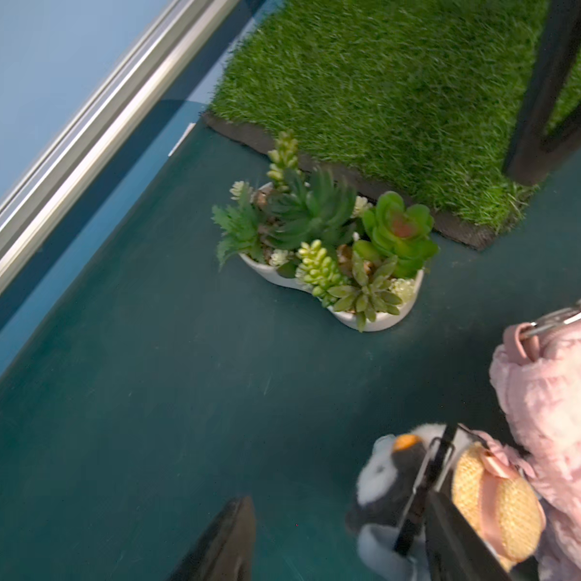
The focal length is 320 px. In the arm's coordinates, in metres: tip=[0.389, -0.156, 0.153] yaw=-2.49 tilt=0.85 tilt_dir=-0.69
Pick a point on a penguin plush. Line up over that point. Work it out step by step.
Penguin plush: pixel (387, 478)
Going straight down, the gripper lands at: (367, 478)
Error right in the image ≈ 0.009 m
Error up in the image ≈ 0.000 m
Image right, in the arm's axes = (cos(yaw), sin(yaw)) = (cos(-2.49), sin(-2.49)) = (-0.795, -0.606)
Image up, in the arm's axes = (-sin(yaw), cos(yaw)) = (0.606, -0.795)
Move = error right × image right + error up × image up = 0.009 × (-0.795, -0.606) + 0.000 × (0.606, -0.795) = (-0.007, -0.005) m
Goal = tip + move = (0.389, -0.156) + (-0.007, -0.005) = (0.382, -0.161) m
Length of the move = √((-0.007)² + (-0.005)²) = 0.009 m
Lined up already (within 0.02 m)? 0.009 < 0.02, so yes
